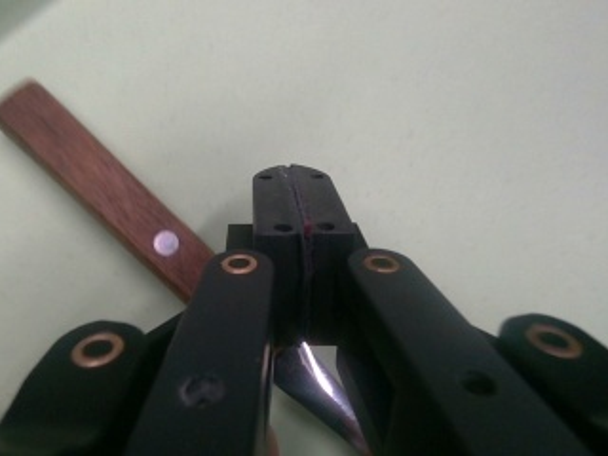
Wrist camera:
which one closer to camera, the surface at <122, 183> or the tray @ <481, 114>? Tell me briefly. The surface at <122, 183>, by the look of it.
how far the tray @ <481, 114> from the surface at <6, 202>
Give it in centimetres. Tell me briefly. Close to 14.6 centimetres.
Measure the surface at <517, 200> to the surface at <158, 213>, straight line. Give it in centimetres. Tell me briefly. 10.8 centimetres
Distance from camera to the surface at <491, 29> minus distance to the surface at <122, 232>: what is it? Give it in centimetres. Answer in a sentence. That's about 5.4 centimetres.
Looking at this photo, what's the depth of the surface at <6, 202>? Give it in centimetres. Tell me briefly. Approximately 10.1 centimetres.
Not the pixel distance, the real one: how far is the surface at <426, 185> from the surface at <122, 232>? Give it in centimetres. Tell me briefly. Around 8.8 centimetres.
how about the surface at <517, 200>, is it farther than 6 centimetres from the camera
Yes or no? yes
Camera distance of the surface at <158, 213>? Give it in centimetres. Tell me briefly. Around 10.5 centimetres.
